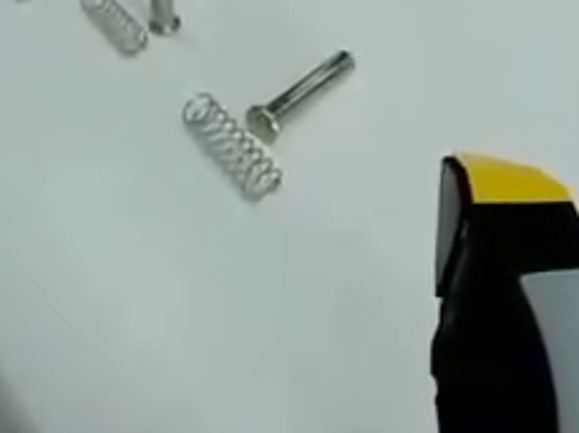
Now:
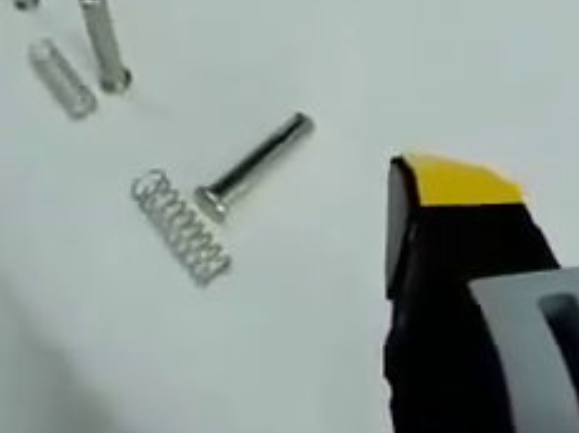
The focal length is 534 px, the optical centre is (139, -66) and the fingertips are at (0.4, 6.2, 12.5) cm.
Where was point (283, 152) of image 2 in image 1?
[329, 82]
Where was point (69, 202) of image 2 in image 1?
[120, 126]
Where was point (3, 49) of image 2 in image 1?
out of view
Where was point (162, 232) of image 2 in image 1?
[212, 152]
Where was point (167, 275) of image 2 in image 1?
[217, 191]
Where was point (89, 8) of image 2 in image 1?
out of view
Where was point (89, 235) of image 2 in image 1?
[140, 154]
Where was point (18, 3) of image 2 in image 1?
out of view
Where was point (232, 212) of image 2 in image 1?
[284, 132]
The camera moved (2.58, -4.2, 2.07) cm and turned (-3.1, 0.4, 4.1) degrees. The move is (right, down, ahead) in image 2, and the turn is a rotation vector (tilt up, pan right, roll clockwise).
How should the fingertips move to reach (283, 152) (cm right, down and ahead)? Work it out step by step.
Match in image 1: (329, 82)
Lens distortion: too large to triangulate
Depth ≈ 20.4 cm
Right of the camera ≈ 6.0 cm
Down from the camera ≈ 9.1 cm
From the fingertips = (right, down, depth) − fingertips = (6.0, 9.1, 20.4) − (0.4, 6.2, 12.5) = (5.6, 2.9, 7.9) cm
Between the fingers? no
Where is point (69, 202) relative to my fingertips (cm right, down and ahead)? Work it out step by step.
Match in image 1: (120, 126)
Lens distortion: too large to triangulate
Depth ≈ 20.4 cm
Right of the camera ≈ -3.0 cm
Down from the camera ≈ 11.4 cm
From the fingertips = (right, down, depth) − fingertips = (-3.0, 11.4, 20.4) − (0.4, 6.2, 12.5) = (-3.4, 5.2, 7.9) cm
Between the fingers? no
